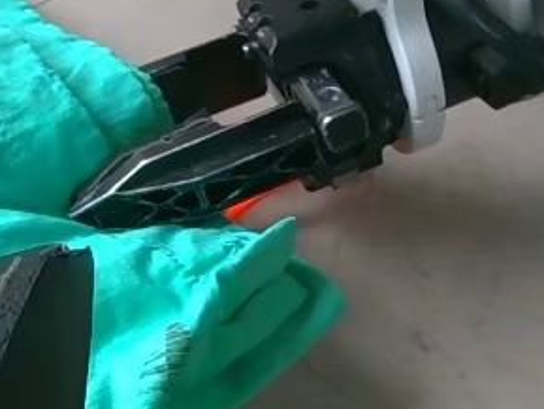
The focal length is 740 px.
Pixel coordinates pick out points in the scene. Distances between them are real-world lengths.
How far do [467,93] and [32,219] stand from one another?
0.423 feet

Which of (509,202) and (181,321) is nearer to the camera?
(181,321)

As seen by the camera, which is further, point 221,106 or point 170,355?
point 221,106

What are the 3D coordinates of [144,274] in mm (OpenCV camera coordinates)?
(-28, 15, 159)

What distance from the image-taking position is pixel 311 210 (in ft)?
0.805

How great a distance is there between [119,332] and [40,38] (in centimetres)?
11.5

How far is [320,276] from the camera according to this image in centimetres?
18.7

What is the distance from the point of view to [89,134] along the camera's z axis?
0.203m

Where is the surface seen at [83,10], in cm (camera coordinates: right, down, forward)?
(-7.7, -7.9, 30.2)

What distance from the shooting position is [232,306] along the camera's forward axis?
163 mm

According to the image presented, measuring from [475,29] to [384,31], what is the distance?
0.088 feet

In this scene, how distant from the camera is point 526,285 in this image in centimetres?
24.1

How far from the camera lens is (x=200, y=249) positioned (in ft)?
0.538

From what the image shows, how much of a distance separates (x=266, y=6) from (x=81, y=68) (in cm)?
5.6

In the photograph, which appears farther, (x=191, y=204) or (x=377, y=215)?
(x=377, y=215)

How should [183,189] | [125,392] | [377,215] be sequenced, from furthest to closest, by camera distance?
[377,215], [183,189], [125,392]

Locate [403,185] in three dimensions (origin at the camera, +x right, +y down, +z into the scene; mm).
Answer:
(46, -7, 264)

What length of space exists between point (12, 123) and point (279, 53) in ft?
0.241

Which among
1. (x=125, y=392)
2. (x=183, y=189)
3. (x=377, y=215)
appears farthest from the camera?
(x=377, y=215)

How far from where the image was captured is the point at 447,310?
226 millimetres

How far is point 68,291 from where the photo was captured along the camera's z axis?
8.9cm

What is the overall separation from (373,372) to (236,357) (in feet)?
0.171

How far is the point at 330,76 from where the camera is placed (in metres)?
0.202
